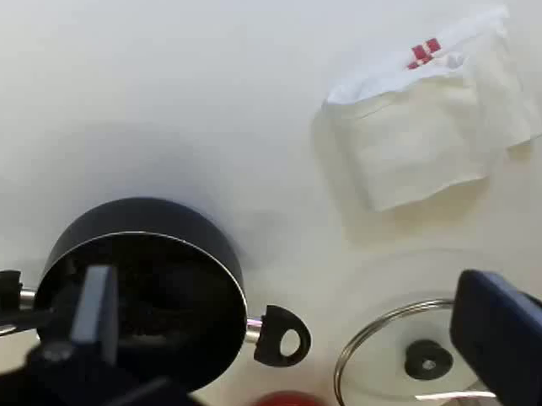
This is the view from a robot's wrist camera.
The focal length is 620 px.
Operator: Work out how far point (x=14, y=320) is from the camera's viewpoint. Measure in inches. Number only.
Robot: 25.1
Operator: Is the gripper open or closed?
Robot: It is open.
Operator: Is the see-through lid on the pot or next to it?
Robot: Next to the pot.
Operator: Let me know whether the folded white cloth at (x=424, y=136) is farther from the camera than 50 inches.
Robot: No
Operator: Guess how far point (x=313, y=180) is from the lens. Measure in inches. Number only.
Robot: 29.0
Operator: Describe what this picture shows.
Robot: A gripper's dark fingers are seen over a white surface with a black pot, a clear lid with a black knob, a folded white cloth and part of a red object at the bottom edge.
